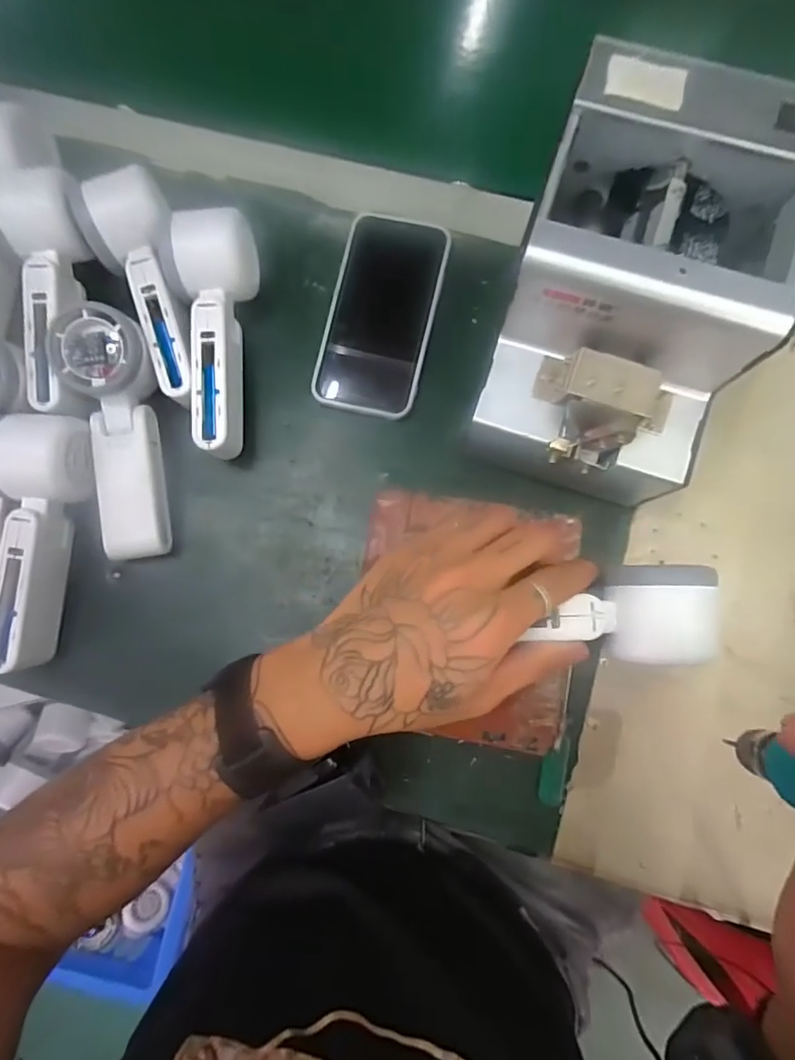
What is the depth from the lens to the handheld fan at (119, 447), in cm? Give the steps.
Opposite edges: (84, 301), (154, 558)
Real size across the line of sight ≈ 18.3 cm
Size in the image = √((154 − 84)² + (558 − 301)²) = 266 px
Focal length ≈ 530 px
Distance from the camera = focal length × real size ÷ size in the image = 530 × 18.3 ÷ 266 = 36.5 cm
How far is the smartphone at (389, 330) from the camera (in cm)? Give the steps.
Opposite edges: (404, 219), (358, 413)
Real size across the line of sight ≈ 14.5 cm
Size in the image = √((404 − 358)² + (413 − 219)²) = 199 px
Distance from the camera = focal length × real size ÷ size in the image = 530 × 14.5 ÷ 199 = 38.6 cm
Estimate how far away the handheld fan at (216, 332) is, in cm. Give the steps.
Opposite edges: (208, 208), (235, 458)
Real size across the line of sight ≈ 17.5 cm
Size in the image = √((235 − 208)² + (458 − 208)²) = 251 px
Distance from the camera = focal length × real size ÷ size in the image = 530 × 17.5 ÷ 251 = 37.0 cm
